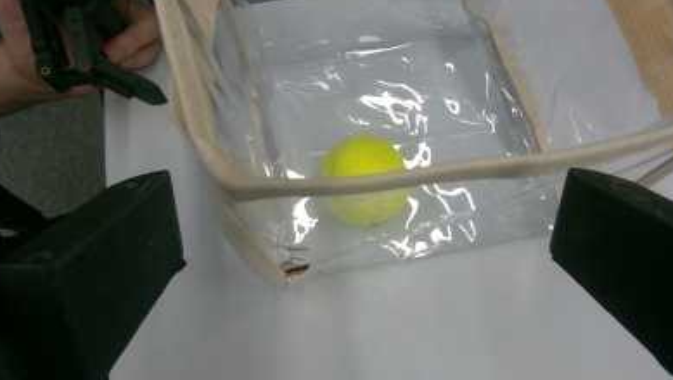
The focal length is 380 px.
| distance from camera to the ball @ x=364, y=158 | 26.2 centimeters |
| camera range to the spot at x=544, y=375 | 27.8 centimeters |
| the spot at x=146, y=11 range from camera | 31.8 centimeters |
